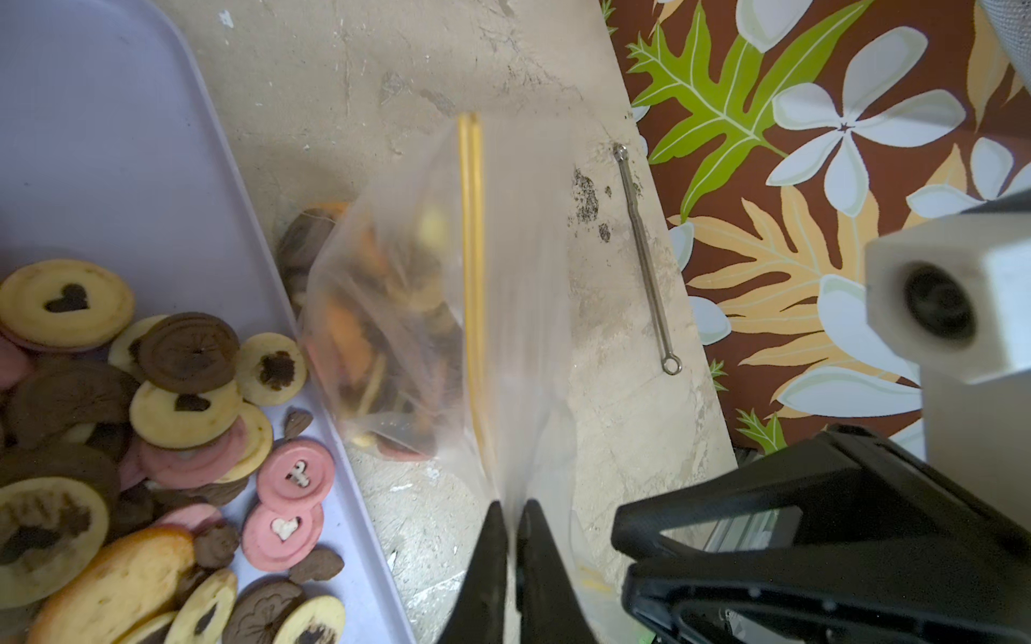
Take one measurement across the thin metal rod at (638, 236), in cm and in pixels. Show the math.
True size ≈ 25.0 cm
Edge pixels: (615, 143), (674, 374)
Size in pixels = √((674 - 615)² + (374 - 143)²) = 238 px
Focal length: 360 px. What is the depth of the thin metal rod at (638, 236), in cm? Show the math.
Depth = focal length × true size / size in pixels = 360 × 25.0 / 238 = 37.8 cm
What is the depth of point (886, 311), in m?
0.10
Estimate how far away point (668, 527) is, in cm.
12.1
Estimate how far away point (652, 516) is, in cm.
12.0
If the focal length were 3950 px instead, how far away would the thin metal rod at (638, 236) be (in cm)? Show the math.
Depth = focal length × true size / size in pixels = 3950 × 25.0 / 238 = 414.9 cm
